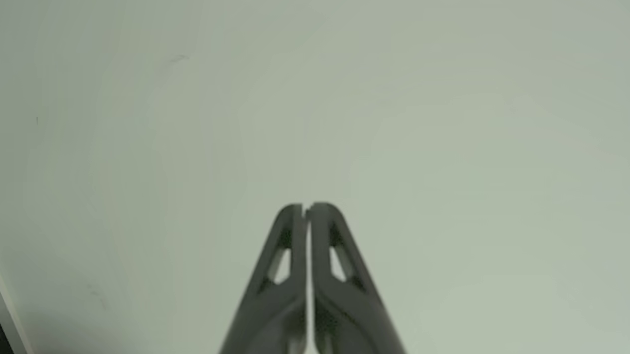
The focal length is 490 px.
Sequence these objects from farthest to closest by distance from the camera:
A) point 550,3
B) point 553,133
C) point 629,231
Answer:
point 629,231 > point 553,133 > point 550,3

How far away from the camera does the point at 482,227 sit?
683mm

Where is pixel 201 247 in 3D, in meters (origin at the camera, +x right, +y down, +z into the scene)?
(-0.161, 0.100, 0.689)

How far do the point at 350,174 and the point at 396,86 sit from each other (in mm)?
128

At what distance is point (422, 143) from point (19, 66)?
0.49m

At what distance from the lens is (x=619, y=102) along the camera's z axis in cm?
59.0

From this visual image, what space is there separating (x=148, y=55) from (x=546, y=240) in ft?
1.90

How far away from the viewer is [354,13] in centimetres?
53.1

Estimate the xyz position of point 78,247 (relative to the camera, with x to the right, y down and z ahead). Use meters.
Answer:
(-0.338, 0.101, 0.684)

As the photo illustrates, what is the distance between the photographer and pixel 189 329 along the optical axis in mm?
773

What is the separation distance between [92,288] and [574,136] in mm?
700

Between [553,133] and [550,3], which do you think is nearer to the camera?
[550,3]

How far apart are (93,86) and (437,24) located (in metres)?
0.40

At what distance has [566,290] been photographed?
0.74m

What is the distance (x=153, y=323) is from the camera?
765 mm

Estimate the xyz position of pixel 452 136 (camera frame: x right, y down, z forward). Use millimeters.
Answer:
(170, -49, 610)

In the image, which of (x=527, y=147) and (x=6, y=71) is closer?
(x=6, y=71)

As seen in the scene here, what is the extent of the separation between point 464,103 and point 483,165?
93 millimetres

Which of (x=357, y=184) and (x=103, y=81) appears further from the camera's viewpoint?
(x=357, y=184)

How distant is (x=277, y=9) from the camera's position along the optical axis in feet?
1.73

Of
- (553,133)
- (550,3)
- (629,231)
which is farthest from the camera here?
(629,231)

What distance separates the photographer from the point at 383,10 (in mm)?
530

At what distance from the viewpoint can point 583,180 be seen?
2.117 ft
